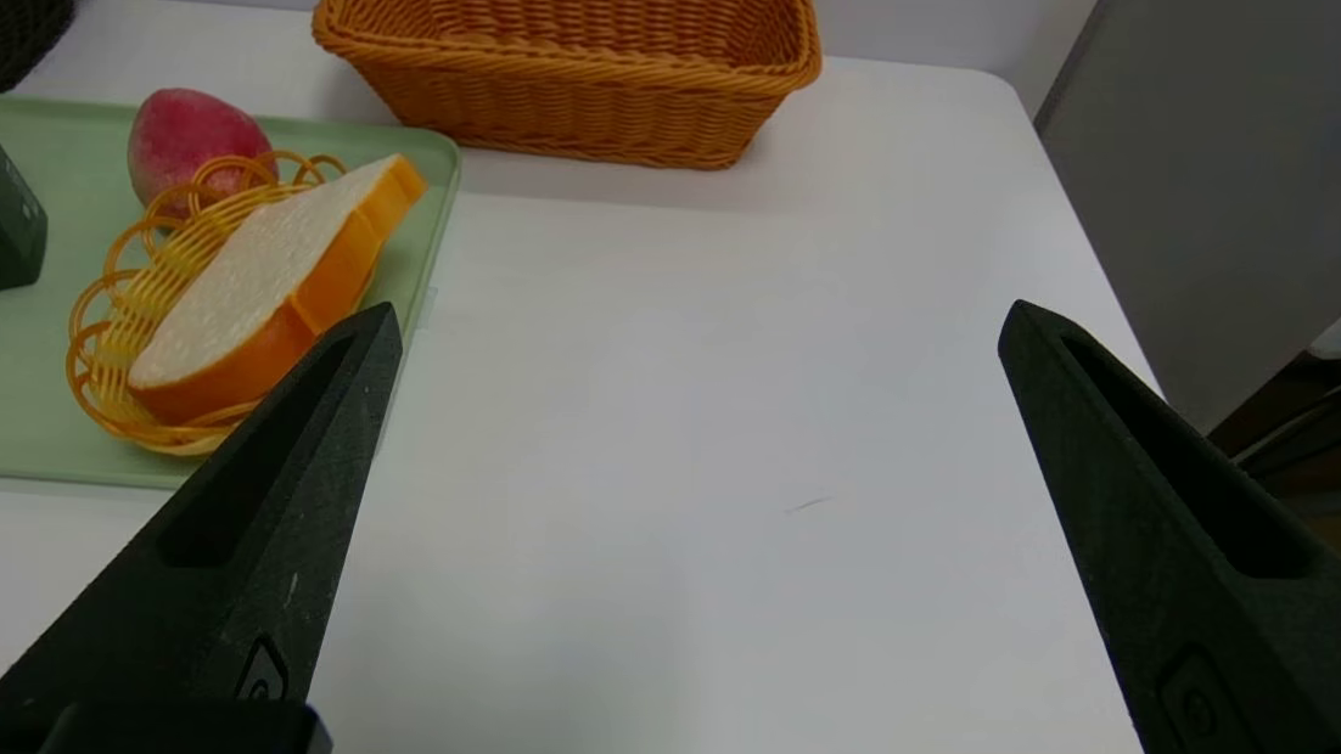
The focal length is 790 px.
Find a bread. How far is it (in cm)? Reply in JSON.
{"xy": [285, 279], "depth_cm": 31.8}
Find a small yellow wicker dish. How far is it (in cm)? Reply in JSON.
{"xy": [155, 260], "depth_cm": 37.1}
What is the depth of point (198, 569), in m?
0.072
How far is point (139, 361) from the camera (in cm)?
33.0
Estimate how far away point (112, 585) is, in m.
0.069
